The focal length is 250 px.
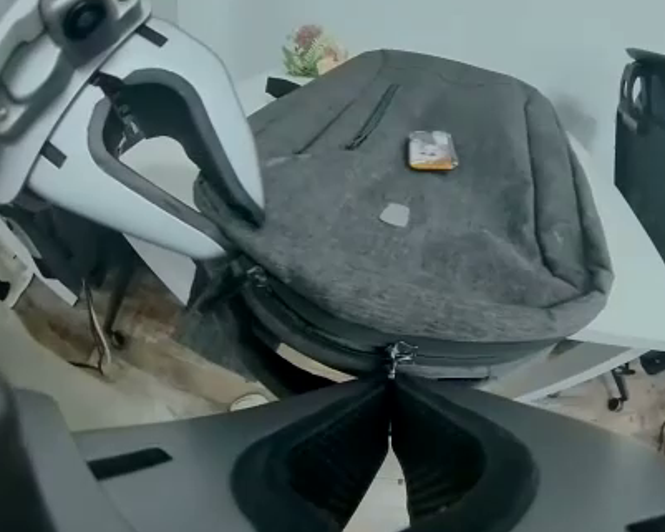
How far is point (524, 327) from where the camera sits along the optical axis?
96 millimetres

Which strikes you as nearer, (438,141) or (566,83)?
(438,141)

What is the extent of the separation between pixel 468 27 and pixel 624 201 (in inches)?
24.46

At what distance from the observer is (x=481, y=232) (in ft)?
0.488

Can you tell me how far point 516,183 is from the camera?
0.165 m

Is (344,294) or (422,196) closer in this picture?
(344,294)

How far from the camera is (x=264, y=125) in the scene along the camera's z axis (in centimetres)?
22.7

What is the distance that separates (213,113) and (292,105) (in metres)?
0.178

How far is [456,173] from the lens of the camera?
0.630ft

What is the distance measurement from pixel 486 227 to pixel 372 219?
0.083m

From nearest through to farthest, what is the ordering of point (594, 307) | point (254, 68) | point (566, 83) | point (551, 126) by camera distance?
1. point (594, 307)
2. point (551, 126)
3. point (566, 83)
4. point (254, 68)

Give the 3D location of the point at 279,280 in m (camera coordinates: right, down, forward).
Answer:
(-0.027, 0.007, 0.128)

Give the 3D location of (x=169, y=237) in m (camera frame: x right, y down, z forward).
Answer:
(-0.073, -0.012, 0.108)

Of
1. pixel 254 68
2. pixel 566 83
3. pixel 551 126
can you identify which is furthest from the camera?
pixel 254 68

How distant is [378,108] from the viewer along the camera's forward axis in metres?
0.259

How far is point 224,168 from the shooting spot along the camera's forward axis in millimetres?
114

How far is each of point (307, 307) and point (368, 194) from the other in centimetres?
10.1

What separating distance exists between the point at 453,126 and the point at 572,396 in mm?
1120

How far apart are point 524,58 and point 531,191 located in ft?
2.365

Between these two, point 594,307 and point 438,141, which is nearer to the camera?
point 594,307

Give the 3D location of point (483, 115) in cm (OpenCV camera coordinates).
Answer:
(15.6, -16.6, 21.1)

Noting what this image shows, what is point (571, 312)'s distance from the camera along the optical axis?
96 mm

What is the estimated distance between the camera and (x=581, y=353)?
0.267 metres
